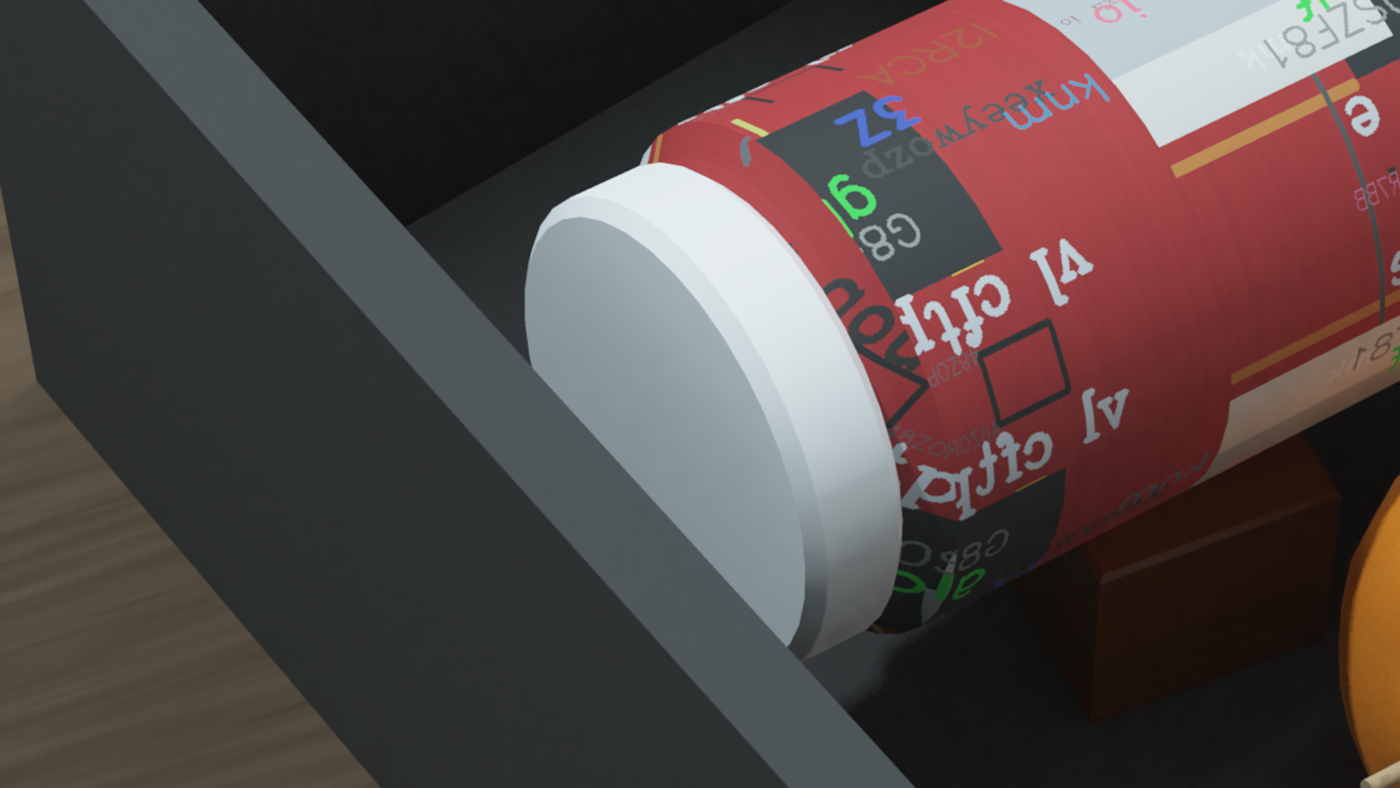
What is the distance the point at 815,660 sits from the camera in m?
0.813

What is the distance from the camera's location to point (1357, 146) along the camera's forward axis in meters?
0.739

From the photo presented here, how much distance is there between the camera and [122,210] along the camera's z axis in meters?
0.768

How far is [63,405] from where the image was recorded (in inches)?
33.19

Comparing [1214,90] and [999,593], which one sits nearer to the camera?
[1214,90]

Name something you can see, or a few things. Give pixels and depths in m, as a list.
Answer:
- jar [983, 290]: 0.714 m

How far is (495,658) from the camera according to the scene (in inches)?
28.77

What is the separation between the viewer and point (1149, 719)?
806 mm

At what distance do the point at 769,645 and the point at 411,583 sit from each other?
3.29 inches

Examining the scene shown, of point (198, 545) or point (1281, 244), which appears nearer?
point (1281, 244)

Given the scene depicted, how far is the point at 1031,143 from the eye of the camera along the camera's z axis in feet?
2.372

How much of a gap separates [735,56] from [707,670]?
22.3 cm

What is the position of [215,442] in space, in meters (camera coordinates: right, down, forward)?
(-0.066, 0.007, 0.787)

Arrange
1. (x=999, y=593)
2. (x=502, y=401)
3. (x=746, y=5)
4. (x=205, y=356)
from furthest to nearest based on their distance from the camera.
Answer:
(x=746, y=5), (x=999, y=593), (x=205, y=356), (x=502, y=401)

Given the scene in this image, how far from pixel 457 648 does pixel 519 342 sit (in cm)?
11.3

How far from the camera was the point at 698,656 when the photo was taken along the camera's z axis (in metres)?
0.674

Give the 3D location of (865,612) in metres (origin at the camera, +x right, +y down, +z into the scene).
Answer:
(0.021, 0.027, 0.725)

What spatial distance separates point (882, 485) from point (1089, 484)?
33mm
